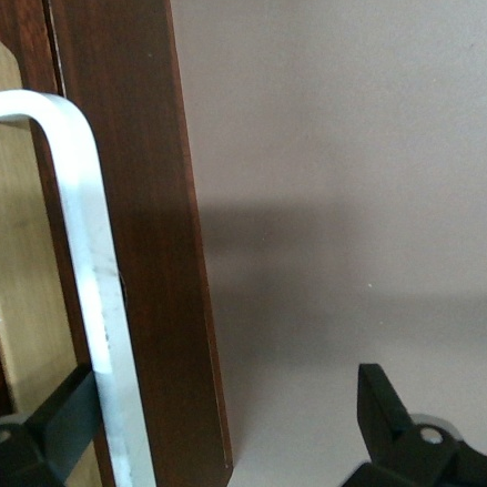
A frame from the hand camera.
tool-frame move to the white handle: Left by 4.5 cm, then up by 9.3 cm, then back by 3.2 cm
